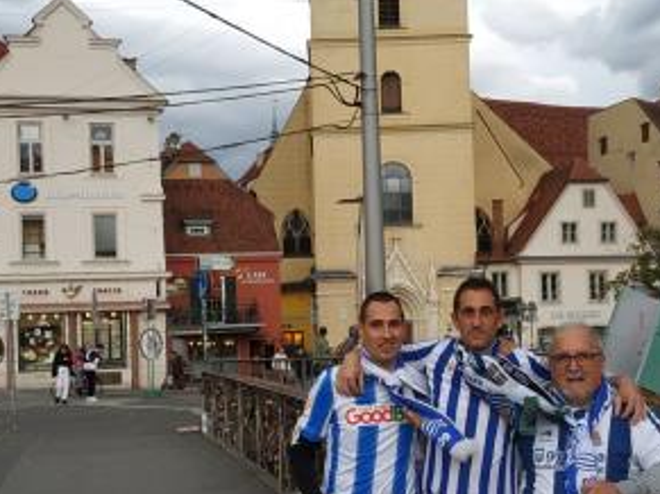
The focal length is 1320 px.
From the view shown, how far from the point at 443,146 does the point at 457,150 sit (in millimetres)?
580

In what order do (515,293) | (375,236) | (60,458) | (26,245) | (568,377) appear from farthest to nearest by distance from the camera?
1. (515,293)
2. (26,245)
3. (60,458)
4. (375,236)
5. (568,377)

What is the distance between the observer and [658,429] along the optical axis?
4199mm

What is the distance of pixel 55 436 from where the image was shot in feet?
71.5

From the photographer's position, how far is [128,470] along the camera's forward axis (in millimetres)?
15067

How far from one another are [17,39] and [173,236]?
36.2 feet

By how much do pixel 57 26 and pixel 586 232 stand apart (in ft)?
89.1

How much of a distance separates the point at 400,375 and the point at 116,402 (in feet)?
105

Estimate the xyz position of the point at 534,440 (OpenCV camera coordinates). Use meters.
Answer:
(0.67, 0.64, 4.30)

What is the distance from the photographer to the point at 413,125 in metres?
53.3

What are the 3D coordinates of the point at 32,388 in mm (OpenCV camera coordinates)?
(-10393, 4961, 45890)

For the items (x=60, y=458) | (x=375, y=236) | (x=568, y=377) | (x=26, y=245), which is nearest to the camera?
(x=568, y=377)

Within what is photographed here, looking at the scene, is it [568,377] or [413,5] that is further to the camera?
[413,5]

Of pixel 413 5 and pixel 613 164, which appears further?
pixel 613 164

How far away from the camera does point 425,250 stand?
2106 inches

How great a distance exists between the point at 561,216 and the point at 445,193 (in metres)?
10.7

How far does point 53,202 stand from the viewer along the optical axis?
4710 centimetres

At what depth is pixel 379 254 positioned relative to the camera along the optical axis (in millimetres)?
13068

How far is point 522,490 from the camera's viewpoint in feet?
14.5

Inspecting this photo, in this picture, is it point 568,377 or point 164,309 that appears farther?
point 164,309

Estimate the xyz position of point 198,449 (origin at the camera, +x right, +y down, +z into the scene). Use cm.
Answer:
(-178, 274, 1768)

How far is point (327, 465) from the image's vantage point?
4546mm

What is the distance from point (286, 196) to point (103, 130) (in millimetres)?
15205
